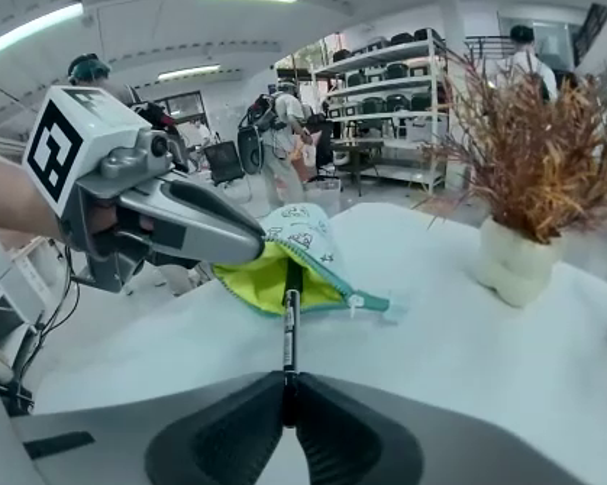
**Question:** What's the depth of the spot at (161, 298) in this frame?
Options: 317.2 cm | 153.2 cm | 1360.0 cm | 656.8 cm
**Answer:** 153.2 cm

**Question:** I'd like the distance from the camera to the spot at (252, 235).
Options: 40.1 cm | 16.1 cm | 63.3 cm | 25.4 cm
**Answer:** 16.1 cm

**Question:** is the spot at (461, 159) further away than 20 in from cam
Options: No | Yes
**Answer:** No

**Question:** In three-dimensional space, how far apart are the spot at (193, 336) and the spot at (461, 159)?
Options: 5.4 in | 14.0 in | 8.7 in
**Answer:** 14.0 in

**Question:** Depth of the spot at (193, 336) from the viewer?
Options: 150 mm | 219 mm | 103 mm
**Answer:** 219 mm

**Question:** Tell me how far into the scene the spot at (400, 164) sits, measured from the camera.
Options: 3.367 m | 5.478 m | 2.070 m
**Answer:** 3.367 m

